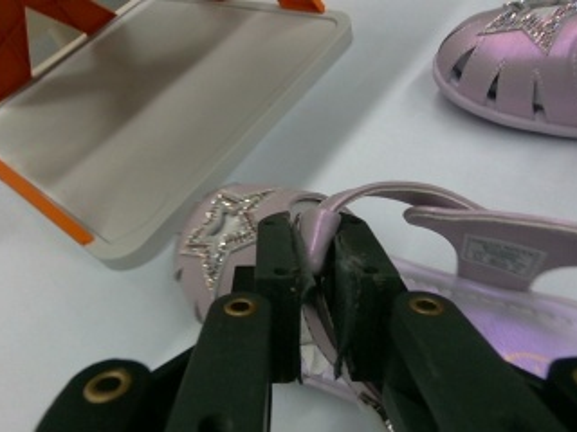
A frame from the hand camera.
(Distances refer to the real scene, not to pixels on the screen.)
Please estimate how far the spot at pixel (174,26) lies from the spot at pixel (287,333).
35.6 cm
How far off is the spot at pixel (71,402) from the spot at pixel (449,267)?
15.4 cm
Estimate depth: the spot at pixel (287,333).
7.8 cm
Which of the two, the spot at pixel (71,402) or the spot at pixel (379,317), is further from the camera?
the spot at pixel (379,317)
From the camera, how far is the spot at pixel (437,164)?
20.5 cm
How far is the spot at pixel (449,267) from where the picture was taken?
17.0 cm
